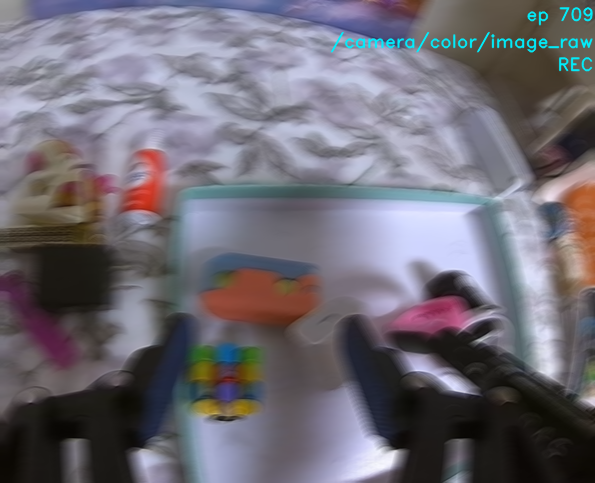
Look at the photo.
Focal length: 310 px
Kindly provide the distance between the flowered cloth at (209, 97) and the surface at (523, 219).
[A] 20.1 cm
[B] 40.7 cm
B

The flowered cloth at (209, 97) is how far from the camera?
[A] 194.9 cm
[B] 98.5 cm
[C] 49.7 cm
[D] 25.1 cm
D

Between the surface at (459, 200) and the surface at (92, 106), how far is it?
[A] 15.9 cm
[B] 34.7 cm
B

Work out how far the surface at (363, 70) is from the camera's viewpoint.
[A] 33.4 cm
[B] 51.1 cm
A

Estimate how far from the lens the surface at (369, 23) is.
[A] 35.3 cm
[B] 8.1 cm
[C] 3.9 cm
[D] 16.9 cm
A

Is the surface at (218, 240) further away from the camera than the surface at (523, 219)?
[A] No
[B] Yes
A

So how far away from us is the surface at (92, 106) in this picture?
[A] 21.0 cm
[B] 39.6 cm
A

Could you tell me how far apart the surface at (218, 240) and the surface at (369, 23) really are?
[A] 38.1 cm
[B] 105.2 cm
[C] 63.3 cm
A

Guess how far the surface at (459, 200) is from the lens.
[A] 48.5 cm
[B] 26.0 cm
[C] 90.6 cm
B

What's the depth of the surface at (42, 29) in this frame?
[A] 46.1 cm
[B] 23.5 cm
B

